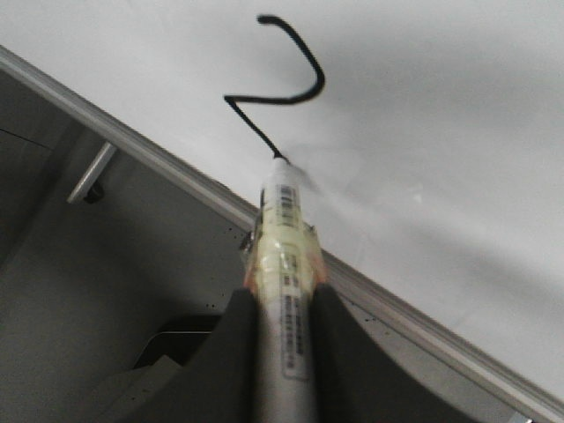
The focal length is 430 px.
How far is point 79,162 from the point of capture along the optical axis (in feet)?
3.951

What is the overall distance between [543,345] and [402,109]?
0.104 m

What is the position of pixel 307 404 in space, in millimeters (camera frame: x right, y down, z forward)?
(4, 40, 85)

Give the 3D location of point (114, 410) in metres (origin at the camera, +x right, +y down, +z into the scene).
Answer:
(-0.276, 0.334, 0.700)

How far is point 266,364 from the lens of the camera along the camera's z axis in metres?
0.091

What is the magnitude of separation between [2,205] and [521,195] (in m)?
1.265

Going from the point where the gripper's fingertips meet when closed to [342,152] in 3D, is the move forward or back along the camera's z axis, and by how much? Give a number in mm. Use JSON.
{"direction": "forward", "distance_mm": 38}

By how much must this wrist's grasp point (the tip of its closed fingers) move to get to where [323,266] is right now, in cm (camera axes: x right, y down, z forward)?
(1.1, -1.2, 1.6)

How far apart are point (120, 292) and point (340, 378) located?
1.168 meters

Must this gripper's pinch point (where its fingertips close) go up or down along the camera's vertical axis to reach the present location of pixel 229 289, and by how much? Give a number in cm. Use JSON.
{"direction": "down", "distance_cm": 18.6}

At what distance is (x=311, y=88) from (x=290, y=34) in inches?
0.72

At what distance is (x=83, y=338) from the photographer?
1.137 m

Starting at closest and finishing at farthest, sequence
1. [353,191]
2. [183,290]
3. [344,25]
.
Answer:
[344,25] < [353,191] < [183,290]

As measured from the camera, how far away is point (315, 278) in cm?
12.0

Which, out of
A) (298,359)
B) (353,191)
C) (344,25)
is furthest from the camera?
(353,191)

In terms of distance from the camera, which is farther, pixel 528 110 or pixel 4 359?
pixel 4 359

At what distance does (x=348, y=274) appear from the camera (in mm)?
200

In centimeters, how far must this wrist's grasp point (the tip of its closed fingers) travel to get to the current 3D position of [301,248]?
2.0

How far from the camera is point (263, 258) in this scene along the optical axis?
0.121 meters

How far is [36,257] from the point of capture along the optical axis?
119.6 centimetres

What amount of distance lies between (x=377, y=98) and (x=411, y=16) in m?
0.027

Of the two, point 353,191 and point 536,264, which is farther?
point 353,191

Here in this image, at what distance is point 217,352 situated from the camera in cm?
8.2

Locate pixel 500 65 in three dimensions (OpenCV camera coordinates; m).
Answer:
(0.053, -0.034, 0.107)

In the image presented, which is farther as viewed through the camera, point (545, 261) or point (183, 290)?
point (183, 290)

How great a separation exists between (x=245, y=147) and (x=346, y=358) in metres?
0.120

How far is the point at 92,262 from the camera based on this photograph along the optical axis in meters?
1.163
